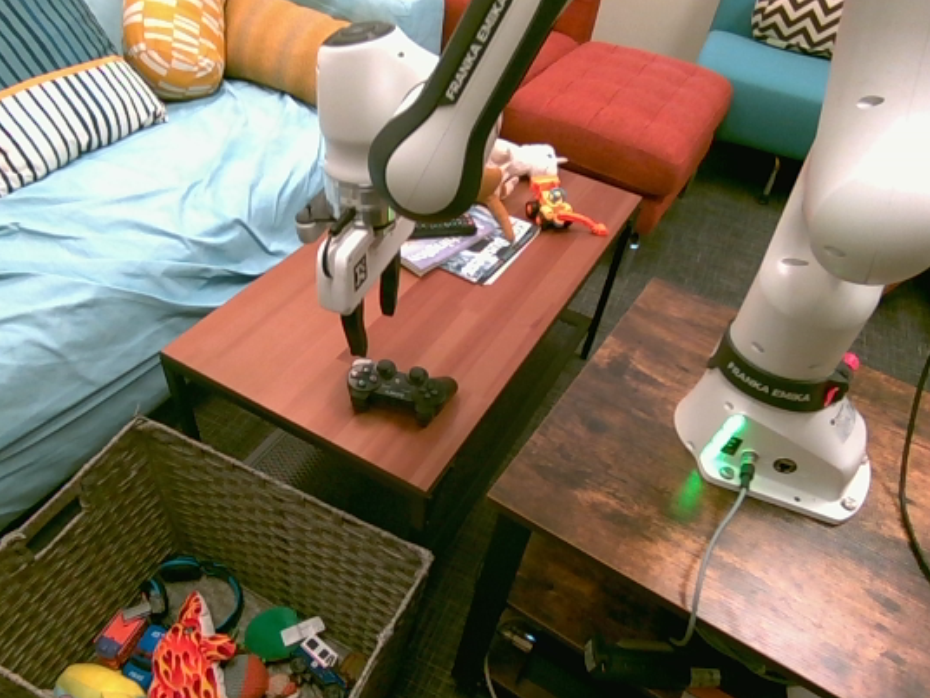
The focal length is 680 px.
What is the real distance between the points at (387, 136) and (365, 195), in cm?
12.6
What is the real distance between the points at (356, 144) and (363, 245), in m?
0.10
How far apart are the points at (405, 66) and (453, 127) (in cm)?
11.9
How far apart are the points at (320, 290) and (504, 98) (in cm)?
27.8
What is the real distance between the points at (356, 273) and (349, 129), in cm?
14.2
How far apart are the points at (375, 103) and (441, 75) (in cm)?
12.0
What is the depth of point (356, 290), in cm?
72.5
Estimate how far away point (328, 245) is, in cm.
67.1
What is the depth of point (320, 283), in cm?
70.7
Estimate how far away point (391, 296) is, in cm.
86.6
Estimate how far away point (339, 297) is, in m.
0.71
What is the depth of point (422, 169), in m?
0.56
